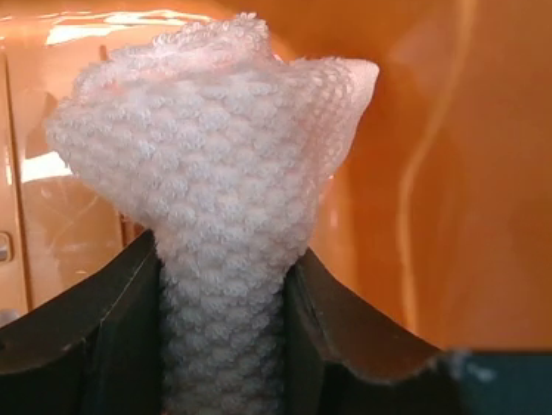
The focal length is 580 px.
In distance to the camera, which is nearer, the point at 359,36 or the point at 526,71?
the point at 526,71

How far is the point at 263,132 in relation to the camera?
4.40 inches

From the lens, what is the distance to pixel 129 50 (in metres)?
0.122

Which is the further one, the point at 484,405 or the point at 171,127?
the point at 171,127

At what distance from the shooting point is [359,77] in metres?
0.130

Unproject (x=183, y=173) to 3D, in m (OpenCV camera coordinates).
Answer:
(-0.018, -0.007, 0.113)

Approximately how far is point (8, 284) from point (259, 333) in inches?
4.11

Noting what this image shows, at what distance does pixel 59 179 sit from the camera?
18.2cm

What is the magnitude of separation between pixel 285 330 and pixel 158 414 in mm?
32

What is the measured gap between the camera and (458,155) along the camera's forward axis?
0.124m

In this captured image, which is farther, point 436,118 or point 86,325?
point 436,118

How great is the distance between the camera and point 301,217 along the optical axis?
11.8 cm

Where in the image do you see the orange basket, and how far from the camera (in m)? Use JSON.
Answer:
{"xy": [512, 108], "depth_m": 0.106}

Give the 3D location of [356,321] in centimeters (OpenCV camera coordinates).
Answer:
(1.2, 1.7, 8.9)

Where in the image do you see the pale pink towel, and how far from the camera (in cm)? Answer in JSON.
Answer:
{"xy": [219, 139], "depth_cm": 11.1}

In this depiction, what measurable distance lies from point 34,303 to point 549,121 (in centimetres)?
15.5

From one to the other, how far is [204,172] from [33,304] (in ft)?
0.335

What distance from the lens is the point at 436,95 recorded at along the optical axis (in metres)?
0.126

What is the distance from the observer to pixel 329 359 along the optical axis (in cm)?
7.0
